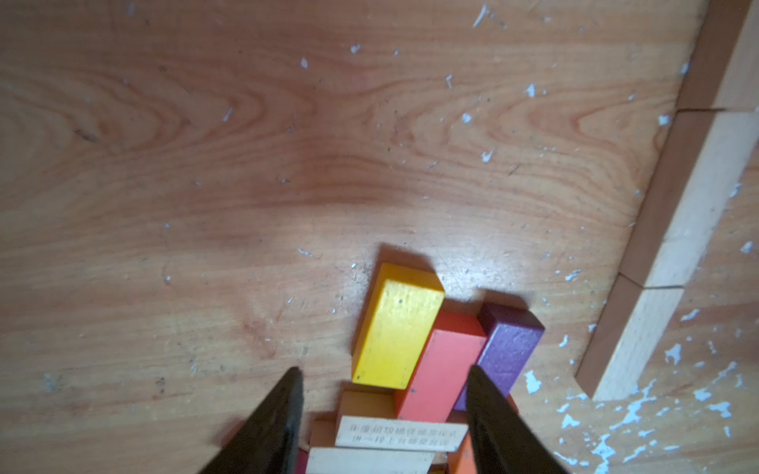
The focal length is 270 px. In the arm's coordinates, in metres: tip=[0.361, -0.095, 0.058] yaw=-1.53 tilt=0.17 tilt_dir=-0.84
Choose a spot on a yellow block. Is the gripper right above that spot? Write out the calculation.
Yellow block: pixel (396, 328)
Where the gripper would land: (376, 323)
Gap right in the image ≈ 0.010 m
Gap up in the image ≈ -0.003 m
Image right, in the arm's axes = (cos(yaw), sin(yaw)) = (cos(-1.53), sin(-1.53)) = (0.041, -0.999)
Image up, in the arm's axes = (-sin(yaw), cos(yaw)) = (0.999, 0.041)
Move = gap right × image right + gap up × image up = 0.010 × (0.041, -0.999) + (-0.003) × (0.999, 0.041) = (-0.003, -0.010) m
New position = tip + move = (0.361, -0.095) + (-0.003, -0.010) = (0.358, -0.105) m
Distance to move = √((-0.003)² + (-0.010)²) = 0.010 m
Lined up (within 0.02 m)? 0.010 < 0.02, so yes
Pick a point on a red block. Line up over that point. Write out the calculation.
Red block: pixel (444, 369)
Where the gripper would land: (376, 323)
Gap right in the image ≈ 0.036 m
Gap up in the image ≈ -0.031 m
Image right, in the arm's axes = (cos(yaw), sin(yaw)) = (cos(-1.53), sin(-1.53)) = (0.041, -0.999)
Image up, in the arm's axes = (-sin(yaw), cos(yaw)) = (0.999, 0.041)
Move = gap right × image right + gap up × image up = 0.036 × (0.041, -0.999) + (-0.031) × (0.999, 0.041) = (-0.029, -0.037) m
New position = tip + move = (0.361, -0.095) + (-0.029, -0.037) = (0.332, -0.132) m
Distance to move = √((-0.029)² + (-0.037)²) = 0.047 m
Lined up to begin with (within 0.02 m)? 0.047 ≥ 0.02, so no
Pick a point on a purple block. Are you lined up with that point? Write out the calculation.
Purple block: pixel (507, 349)
Where the gripper would land: (376, 323)
Gap right in the image ≈ 0.067 m
Gap up in the image ≈ -0.022 m
Image right, in the arm's axes = (cos(yaw), sin(yaw)) = (cos(-1.53), sin(-1.53)) = (0.041, -0.999)
Image up, in the arm's axes = (-sin(yaw), cos(yaw)) = (0.999, 0.041)
Move = gap right × image right + gap up × image up = 0.067 × (0.041, -0.999) + (-0.022) × (0.999, 0.041) = (-0.019, -0.068) m
New position = tip + move = (0.361, -0.095) + (-0.019, -0.068) = (0.342, -0.163) m
Distance to move = √((-0.019)² + (-0.068)²) = 0.071 m
Lined up (within 0.02 m)? 0.071 ≥ 0.02, so no
